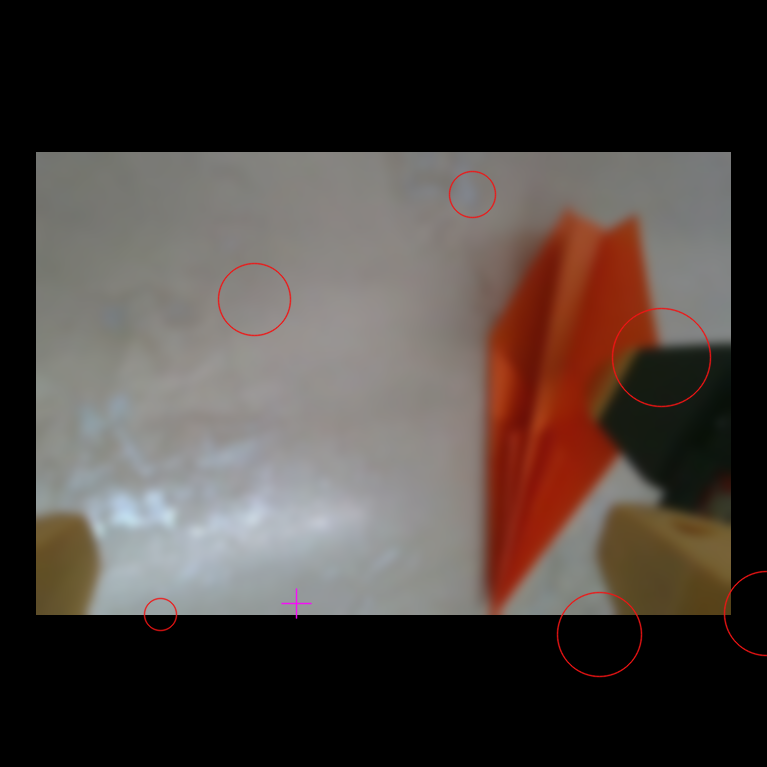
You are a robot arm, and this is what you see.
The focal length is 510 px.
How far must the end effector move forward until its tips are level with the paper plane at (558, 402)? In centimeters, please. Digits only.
14.3

